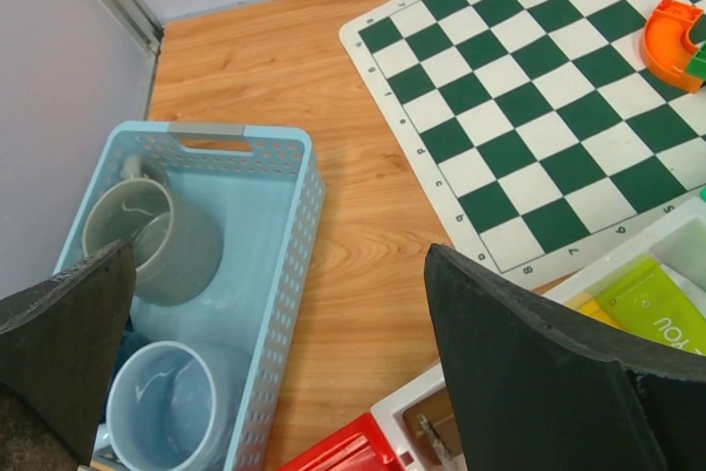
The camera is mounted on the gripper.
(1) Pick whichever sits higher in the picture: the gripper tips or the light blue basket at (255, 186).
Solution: the light blue basket at (255, 186)
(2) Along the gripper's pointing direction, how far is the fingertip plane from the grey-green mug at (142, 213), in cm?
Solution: 20.0 centimeters
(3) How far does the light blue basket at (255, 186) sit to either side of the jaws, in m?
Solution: left 0.027 meters
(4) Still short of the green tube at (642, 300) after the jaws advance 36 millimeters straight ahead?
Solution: yes
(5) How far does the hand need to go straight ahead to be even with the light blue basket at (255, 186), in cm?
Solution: 24.1 centimeters
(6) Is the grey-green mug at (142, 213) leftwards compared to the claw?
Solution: yes
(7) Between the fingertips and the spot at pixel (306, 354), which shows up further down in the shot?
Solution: the spot at pixel (306, 354)
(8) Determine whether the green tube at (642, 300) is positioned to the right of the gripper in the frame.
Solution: yes
